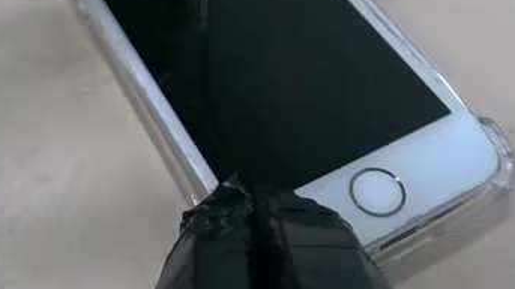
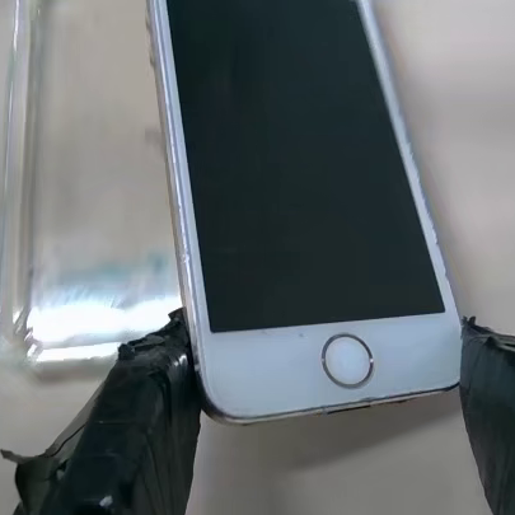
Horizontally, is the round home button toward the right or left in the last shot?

right

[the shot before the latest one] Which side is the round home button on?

right

